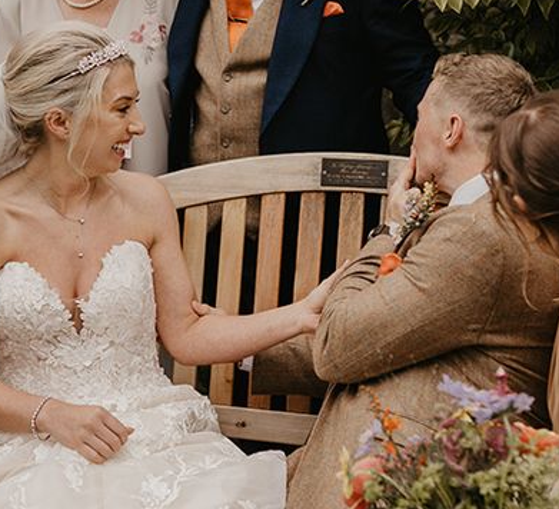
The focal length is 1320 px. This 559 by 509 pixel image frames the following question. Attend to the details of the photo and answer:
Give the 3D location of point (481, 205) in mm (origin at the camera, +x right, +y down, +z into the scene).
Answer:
(391, -96, 2583)

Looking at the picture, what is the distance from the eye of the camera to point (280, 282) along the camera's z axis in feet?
11.7

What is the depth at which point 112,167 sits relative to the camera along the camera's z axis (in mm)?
2999

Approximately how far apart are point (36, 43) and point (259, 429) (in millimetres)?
1143

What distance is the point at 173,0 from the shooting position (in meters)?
3.89

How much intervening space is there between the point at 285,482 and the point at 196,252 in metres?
0.81

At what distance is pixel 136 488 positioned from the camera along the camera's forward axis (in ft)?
9.02

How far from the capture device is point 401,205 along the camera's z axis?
9.14 feet

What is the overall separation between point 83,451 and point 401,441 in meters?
0.69

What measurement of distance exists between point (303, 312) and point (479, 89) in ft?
2.09

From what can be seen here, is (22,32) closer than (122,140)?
No

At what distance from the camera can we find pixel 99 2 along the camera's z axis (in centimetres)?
381

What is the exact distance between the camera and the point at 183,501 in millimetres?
2730

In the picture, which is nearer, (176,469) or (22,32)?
(176,469)

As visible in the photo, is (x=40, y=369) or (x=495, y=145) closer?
(x=495, y=145)

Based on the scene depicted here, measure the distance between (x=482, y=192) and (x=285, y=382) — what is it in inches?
35.9

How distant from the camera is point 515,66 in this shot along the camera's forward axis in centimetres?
279

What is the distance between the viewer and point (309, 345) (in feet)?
10.8

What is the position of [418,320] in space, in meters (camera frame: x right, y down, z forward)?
(0.27, 0.13, 2.57)

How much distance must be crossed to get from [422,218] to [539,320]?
31cm

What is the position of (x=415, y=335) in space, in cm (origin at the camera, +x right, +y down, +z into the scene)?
(26, 16, 259)

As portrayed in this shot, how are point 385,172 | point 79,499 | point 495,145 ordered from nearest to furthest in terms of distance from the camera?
1. point 495,145
2. point 79,499
3. point 385,172

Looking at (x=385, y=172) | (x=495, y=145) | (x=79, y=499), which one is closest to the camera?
(x=495, y=145)
